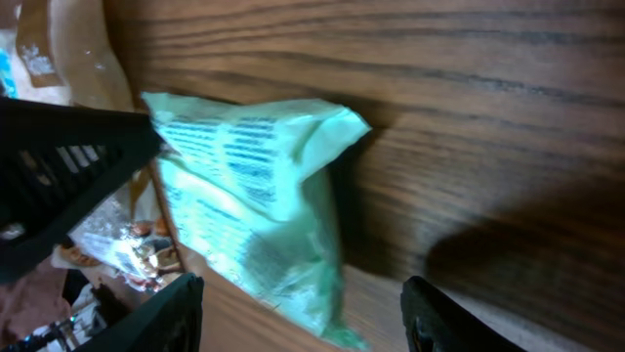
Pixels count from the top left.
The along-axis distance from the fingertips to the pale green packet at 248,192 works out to 0.017 m.
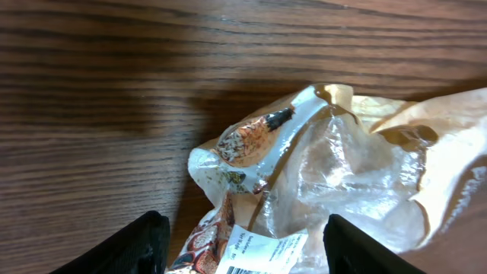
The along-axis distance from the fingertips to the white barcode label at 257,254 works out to 0.012 m.
